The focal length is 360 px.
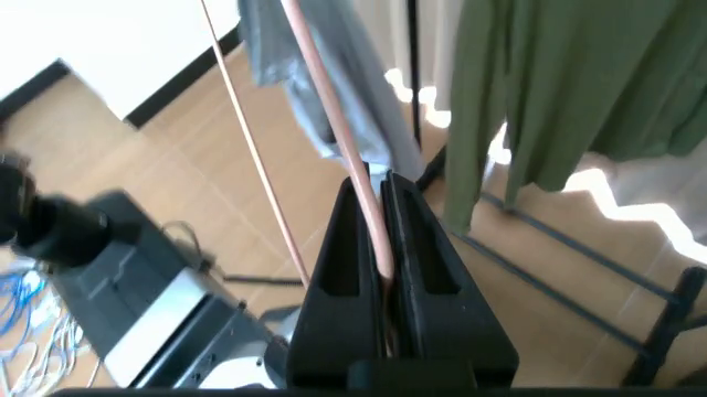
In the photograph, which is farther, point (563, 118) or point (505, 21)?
point (563, 118)

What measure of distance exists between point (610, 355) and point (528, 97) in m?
0.79

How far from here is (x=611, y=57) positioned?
41.3 cm

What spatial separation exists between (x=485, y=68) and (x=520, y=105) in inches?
4.19

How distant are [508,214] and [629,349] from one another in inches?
17.51

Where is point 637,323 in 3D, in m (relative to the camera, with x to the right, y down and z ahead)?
(0.732, 0.315, 0.887)

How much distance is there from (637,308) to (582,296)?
0.13 meters

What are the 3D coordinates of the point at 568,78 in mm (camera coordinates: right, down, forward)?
(272, -151, 436)

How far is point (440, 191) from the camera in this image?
116.4 centimetres

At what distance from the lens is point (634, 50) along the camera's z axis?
0.41 m

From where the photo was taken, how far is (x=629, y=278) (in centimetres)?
93.4

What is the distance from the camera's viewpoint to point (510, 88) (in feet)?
1.42

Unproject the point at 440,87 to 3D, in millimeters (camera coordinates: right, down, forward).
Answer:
(276, -346, 1089)

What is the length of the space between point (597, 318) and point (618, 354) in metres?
0.09

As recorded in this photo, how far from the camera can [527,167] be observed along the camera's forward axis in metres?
0.57

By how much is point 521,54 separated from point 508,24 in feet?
0.14

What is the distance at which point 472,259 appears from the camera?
1.06 m

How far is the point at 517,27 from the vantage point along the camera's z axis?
35.9cm

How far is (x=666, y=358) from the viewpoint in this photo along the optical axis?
0.83 meters
